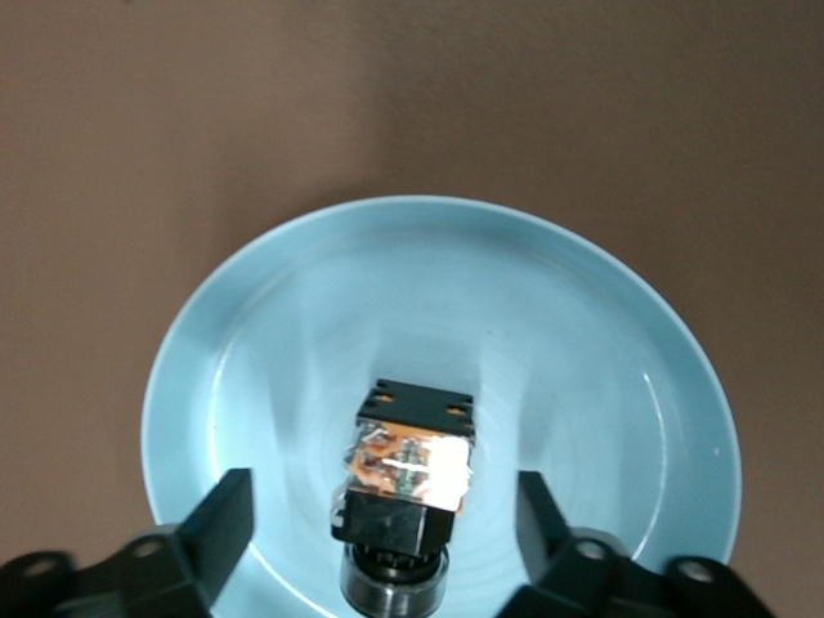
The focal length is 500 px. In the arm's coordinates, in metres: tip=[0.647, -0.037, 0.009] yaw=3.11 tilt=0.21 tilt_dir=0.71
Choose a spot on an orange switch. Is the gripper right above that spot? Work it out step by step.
Orange switch: at (406, 470)
Spot straight below the gripper: (384, 503)
Error right in the image ≈ 0.011 m
Error up in the image ≈ 0.023 m
Image right, in the arm's axes = (cos(yaw), sin(yaw)) = (cos(3.11), sin(3.11)) = (-1.000, 0.032)
Image up, in the arm's axes = (-sin(yaw), cos(yaw)) = (-0.032, -1.000)
Move = error right * image right + error up * image up = 0.011 * (-1.000, 0.032) + 0.023 * (-0.032, -1.000) = (-0.012, -0.023) m
Goal = tip + move = (0.647, -0.037) + (-0.012, -0.023) = (0.635, -0.060) m
Length of the move = sqrt((-0.012)^2 + (-0.023)^2) = 0.026 m
Lined up (within 0.02 m)? 0.026 >= 0.02, so no
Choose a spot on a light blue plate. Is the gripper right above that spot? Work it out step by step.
Light blue plate: at (438, 296)
Spot straight below the gripper: (384, 503)
Error right in the image ≈ 0.018 m
Error up in the image ≈ 0.069 m
Image right, in the arm's axes = (cos(yaw), sin(yaw)) = (cos(3.11), sin(3.11)) = (-1.000, 0.032)
Image up, in the arm's axes = (-sin(yaw), cos(yaw)) = (-0.032, -1.000)
Move = error right * image right + error up * image up = 0.018 * (-1.000, 0.032) + 0.069 * (-0.032, -1.000) = (-0.020, -0.068) m
Goal = tip + move = (0.647, -0.037) + (-0.020, -0.068) = (0.627, -0.105) m
Length of the move = sqrt((-0.020)^2 + (-0.068)^2) = 0.071 m
Lined up (within 0.02 m)? 0.071 >= 0.02, so no
